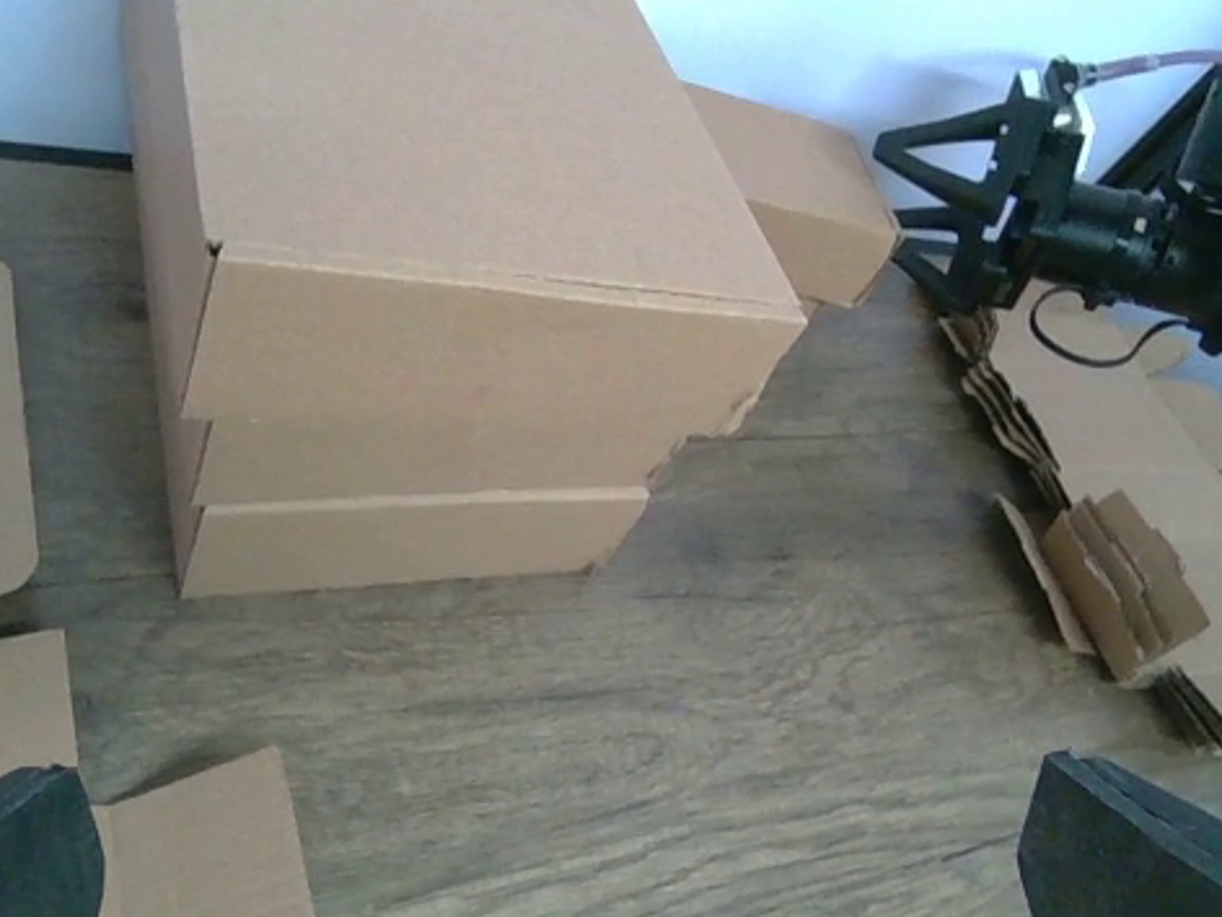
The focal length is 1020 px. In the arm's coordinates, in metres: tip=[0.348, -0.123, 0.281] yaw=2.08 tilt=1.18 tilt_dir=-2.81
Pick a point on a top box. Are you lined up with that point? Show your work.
Top box: at (436, 185)
Where the gripper would land if lowered vertically: below the picture
Offset right in the picture ≈ -0.004 m
Offset up in the picture ≈ 0.207 m
Picture right, in the arm's axes = (cos(yaw), sin(yaw)) = (cos(2.08), sin(2.08)) = (-0.487, 0.873)
Picture up, in the arm's axes = (-sin(yaw), cos(yaw)) = (-0.873, -0.487)
Move = offset right * picture right + offset up * picture up = -0.004 * (-0.487, 0.873) + 0.207 * (-0.873, -0.487) = (-0.179, -0.104) m
Target = tip + move = (0.348, -0.123) + (-0.179, -0.104) = (0.169, -0.227) m
Length of the move = sqrt((-0.179)^2 + (-0.104)^2) = 0.207 m
Lined up (within 0.02 m)? 0.207 >= 0.02, so no
